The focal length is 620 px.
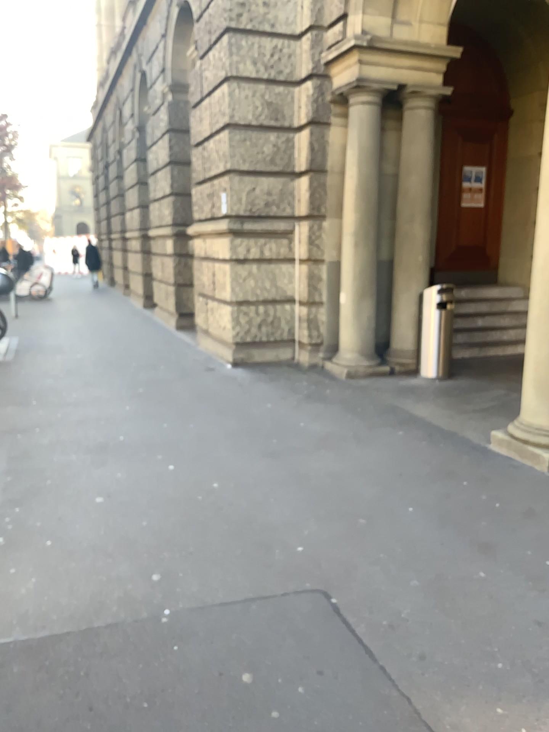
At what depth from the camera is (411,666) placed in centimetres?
228

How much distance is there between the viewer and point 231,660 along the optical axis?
7.46 feet

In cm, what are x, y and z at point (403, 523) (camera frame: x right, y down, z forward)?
(71, 91, 338)

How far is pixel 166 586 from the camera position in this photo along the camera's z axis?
2.76m

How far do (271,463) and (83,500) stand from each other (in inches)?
50.5

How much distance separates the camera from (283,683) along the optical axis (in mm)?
2166

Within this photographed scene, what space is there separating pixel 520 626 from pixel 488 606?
0.52 feet

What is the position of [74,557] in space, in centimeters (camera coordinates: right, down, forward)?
(-96, 96, 297)

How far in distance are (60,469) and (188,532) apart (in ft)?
4.21

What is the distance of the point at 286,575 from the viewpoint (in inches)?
113

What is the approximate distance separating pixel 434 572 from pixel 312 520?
758mm

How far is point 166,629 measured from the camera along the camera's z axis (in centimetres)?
245

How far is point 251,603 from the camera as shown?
2.64 metres

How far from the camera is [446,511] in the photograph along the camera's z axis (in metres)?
3.51

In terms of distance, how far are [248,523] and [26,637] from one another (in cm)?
130

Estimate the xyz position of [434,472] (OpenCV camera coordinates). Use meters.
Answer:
(1.07, 0.76, 4.08)

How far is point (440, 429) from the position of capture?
491cm
